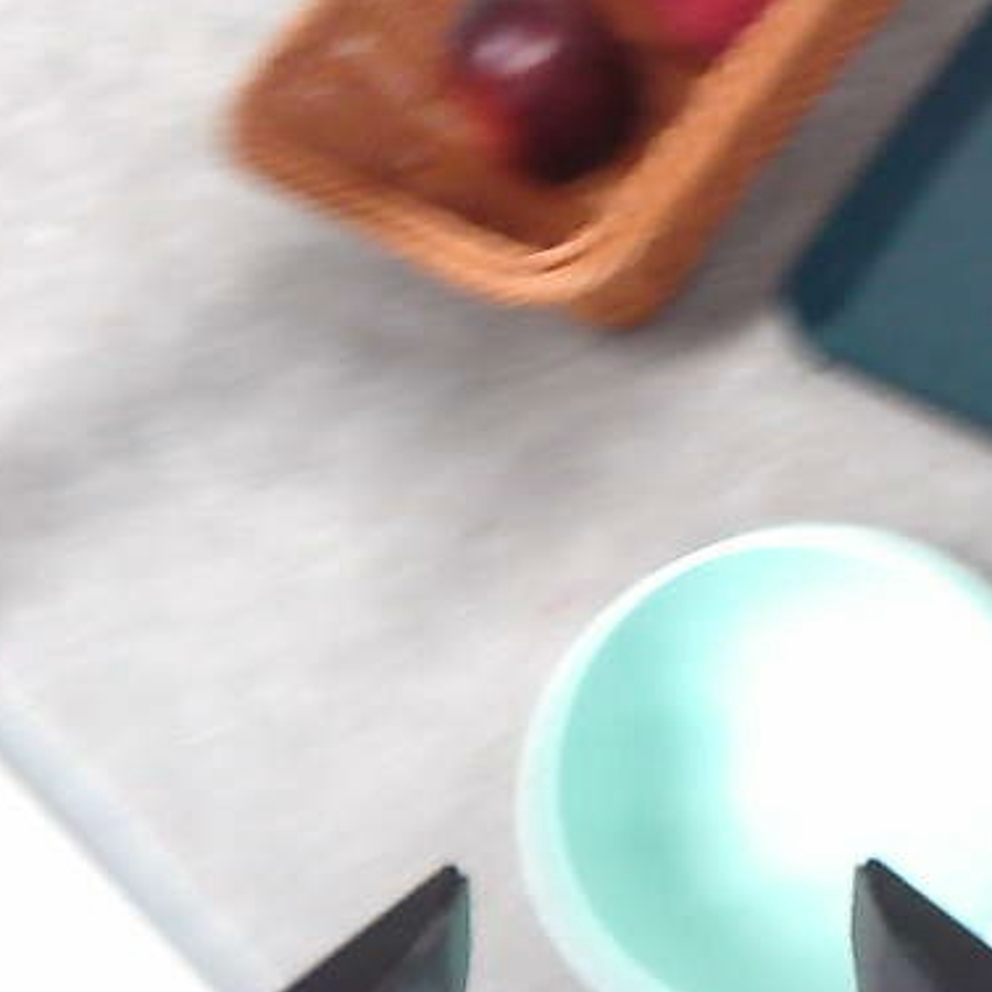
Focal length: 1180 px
<question>aligned with the teal bowl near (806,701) within 50 millimetres? Reply YES or NO.</question>
<answer>NO</answer>
<question>Along the gripper's forward direction, how far do the fingertips have left to the teal bowl? Roughly is fine. Answer in a sentence.</question>
<answer>To be level with the teal bowl, the gripper must still advance 190 millimetres.</answer>
<question>how far from the basket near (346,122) are the gripper tips right now
Roughly is fine. Answer in a sentence.</question>
<answer>Measured from the fingertips, the basket is 407 millimetres away.</answer>
